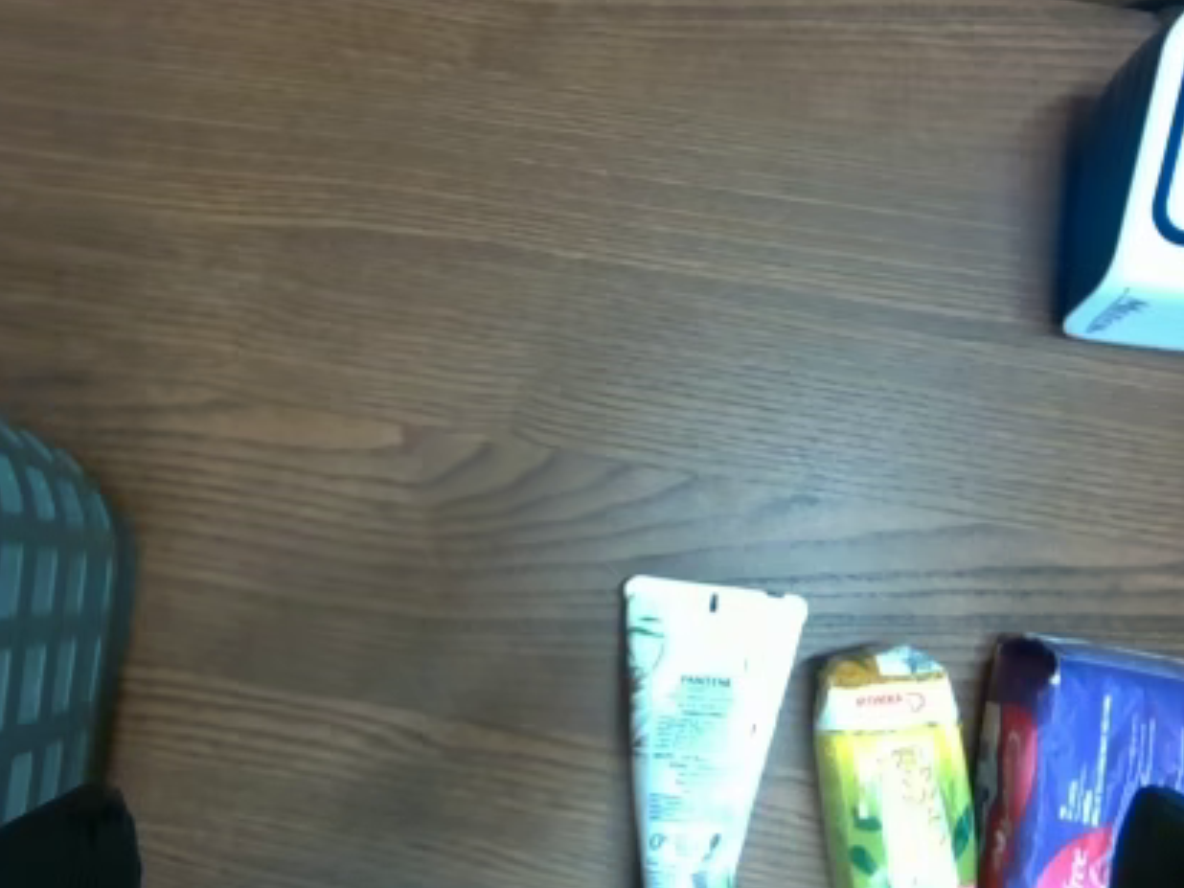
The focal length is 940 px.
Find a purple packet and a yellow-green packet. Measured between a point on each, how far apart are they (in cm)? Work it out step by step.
Purple packet: pixel (1113, 722), depth ≈ 35.1 cm
Yellow-green packet: pixel (889, 748), depth ≈ 36.5 cm
Difference across the image ≈ 8.2 cm
Depth difference = 36.5 - 35.1 = 1.4 cm
Total distance = √(difference across the image² + depth difference²) = √(8.2² + 1.4²) = 8.3 cm
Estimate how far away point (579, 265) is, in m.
0.427
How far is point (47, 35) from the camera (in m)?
0.438
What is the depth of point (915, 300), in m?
0.426
